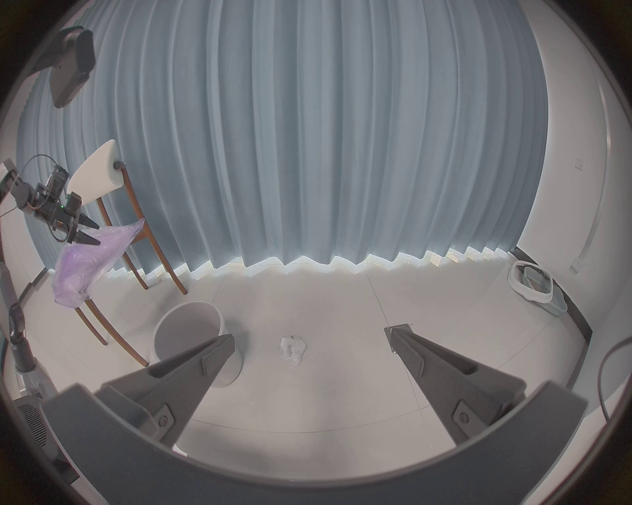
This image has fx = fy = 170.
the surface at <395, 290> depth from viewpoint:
30.9 inches.
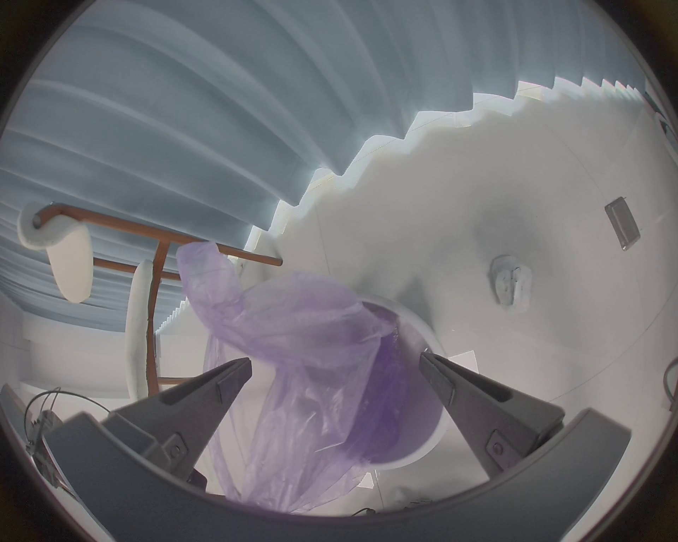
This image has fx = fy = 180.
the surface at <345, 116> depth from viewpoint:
16.7 inches.
